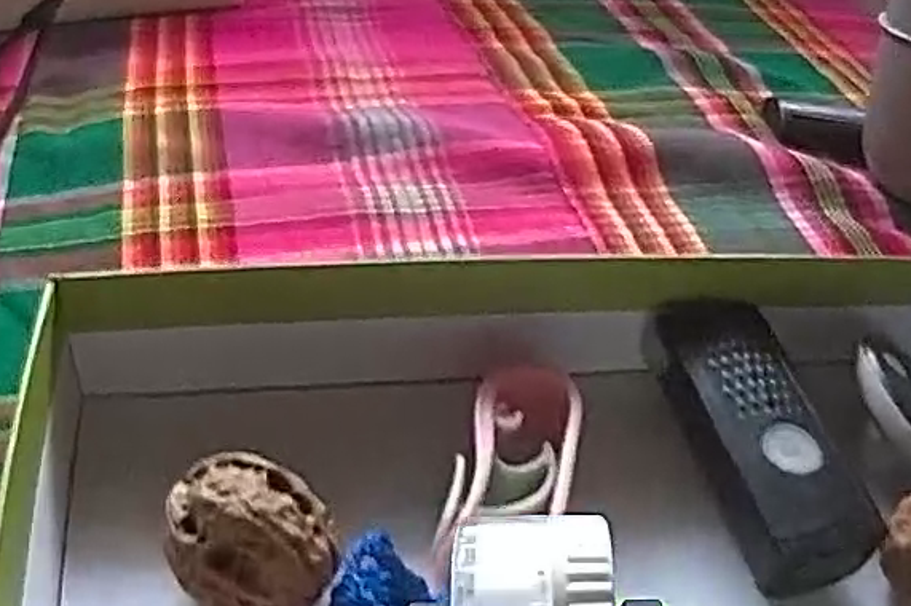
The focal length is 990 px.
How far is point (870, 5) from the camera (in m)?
0.458
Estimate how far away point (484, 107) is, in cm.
31.7
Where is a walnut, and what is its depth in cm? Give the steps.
Location: (252, 539)
Edge pixels: (165, 531), (336, 540)
Size in pixels = √((336 − 165)² + (540 − 531)²) = 171 px
Physical size ≈ 3.0 cm
Depth = focal length × physical size / size in pixels = 990 × 3.0 / 171 = 17.4 cm
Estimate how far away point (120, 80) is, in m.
0.301
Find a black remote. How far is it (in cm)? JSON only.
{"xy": [801, 519], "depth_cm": 18.3}
